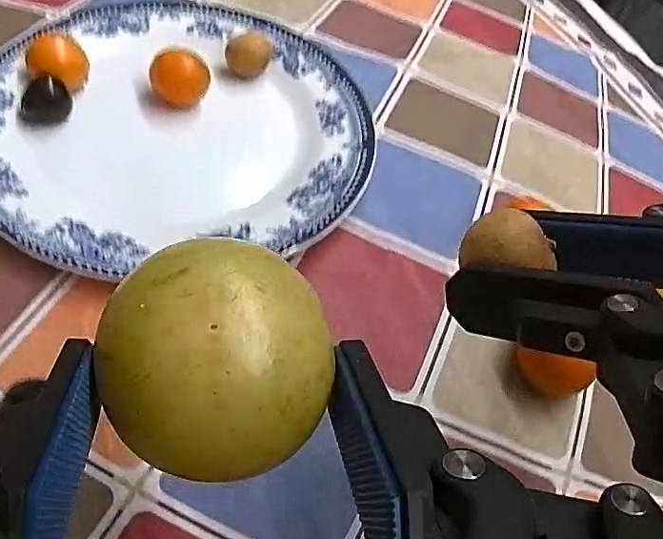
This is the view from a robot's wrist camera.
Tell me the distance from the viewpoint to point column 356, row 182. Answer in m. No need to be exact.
Around 0.28 m.
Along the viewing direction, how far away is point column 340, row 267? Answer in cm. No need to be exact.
Around 26 cm.
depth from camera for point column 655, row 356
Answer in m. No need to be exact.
Around 0.10 m.
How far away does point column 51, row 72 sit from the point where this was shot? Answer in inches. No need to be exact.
Around 11 in.
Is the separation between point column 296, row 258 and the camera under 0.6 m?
Yes.
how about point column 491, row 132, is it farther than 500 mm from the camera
No.
